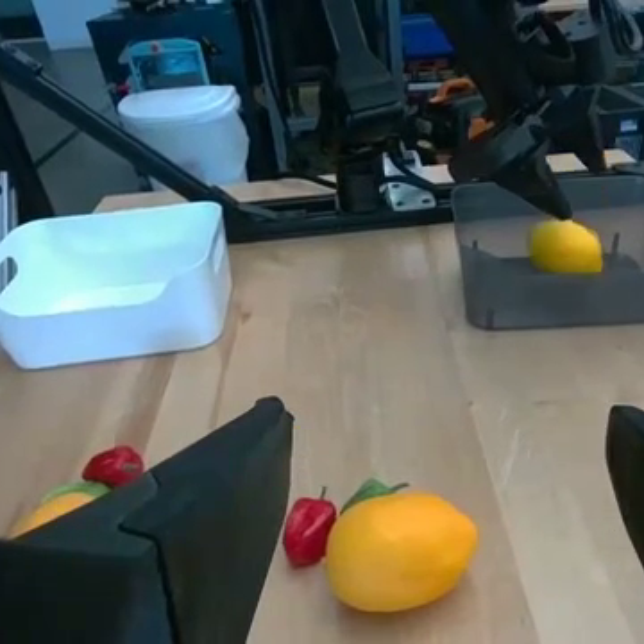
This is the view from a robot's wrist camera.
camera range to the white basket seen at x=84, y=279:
57.5 cm
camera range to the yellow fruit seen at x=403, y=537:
28.3 cm
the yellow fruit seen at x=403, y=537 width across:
7.5 cm
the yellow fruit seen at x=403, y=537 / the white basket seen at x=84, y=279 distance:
45.7 cm
